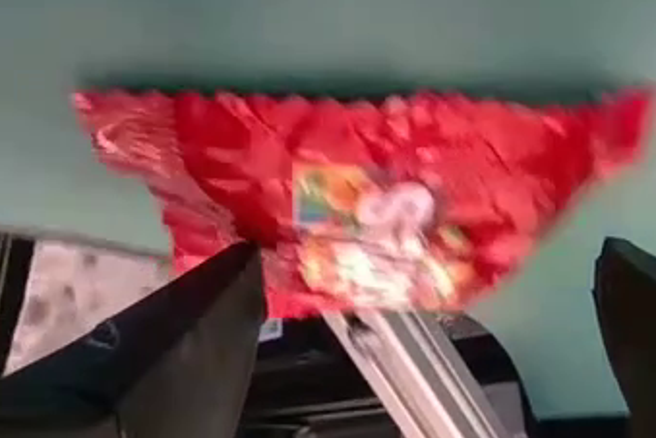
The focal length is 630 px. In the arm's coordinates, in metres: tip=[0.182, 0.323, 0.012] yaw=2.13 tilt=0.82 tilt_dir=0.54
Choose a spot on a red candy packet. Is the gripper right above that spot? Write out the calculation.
Red candy packet: at (395, 196)
Going straight down, the gripper lands at: (443, 244)
Gap right in the image ≈ -0.008 m
Gap up in the image ≈ 0.008 m
Image right, in the arm's axes = (cos(yaw), sin(yaw)) = (cos(2.13), sin(2.13)) = (-0.531, 0.848)
Image up, in the arm's axes = (-sin(yaw), cos(yaw)) = (-0.848, -0.531)
Move = gap right × image right + gap up × image up = -0.008 × (-0.531, 0.848) + 0.008 × (-0.848, -0.531) = (-0.003, -0.011) m
New position = tip + move = (0.182, 0.323) + (-0.003, -0.011) = (0.179, 0.312) m
Distance to move = √((-0.003)² + (-0.011)²) = 0.011 m
Lined up (within 0.02 m)? 0.011 < 0.02, so yes
